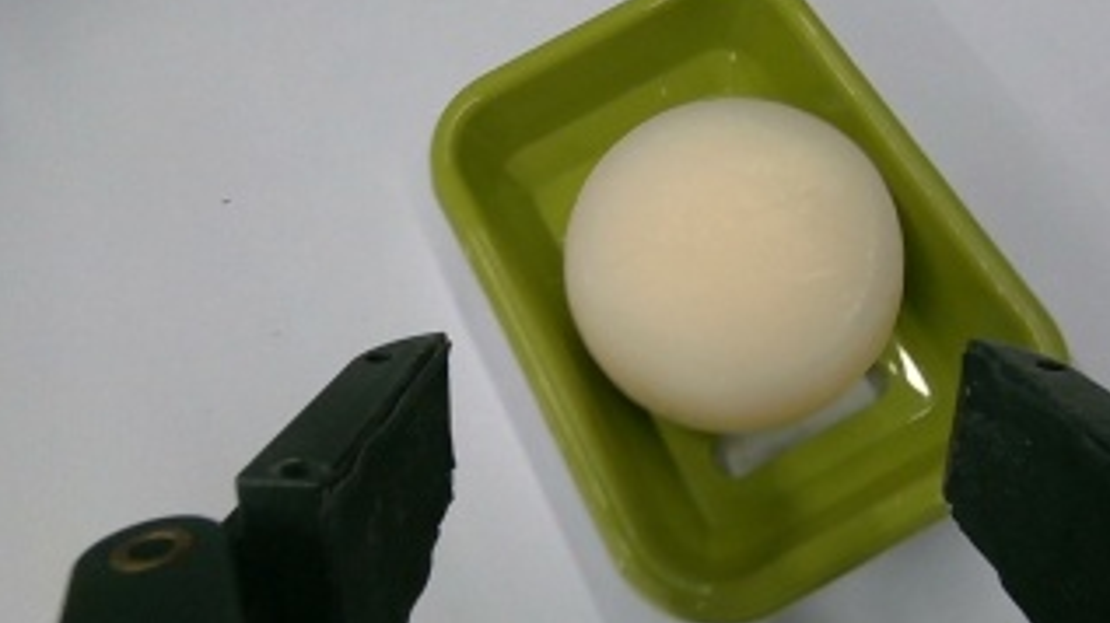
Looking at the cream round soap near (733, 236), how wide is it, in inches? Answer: 2.6 in
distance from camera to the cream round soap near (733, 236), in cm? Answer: 14.3 cm
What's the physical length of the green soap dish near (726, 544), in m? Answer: 0.128 m
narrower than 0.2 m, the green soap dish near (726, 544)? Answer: yes
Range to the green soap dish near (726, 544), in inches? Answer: 6.1 in
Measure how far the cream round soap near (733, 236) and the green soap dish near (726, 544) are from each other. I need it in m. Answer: 0.063 m
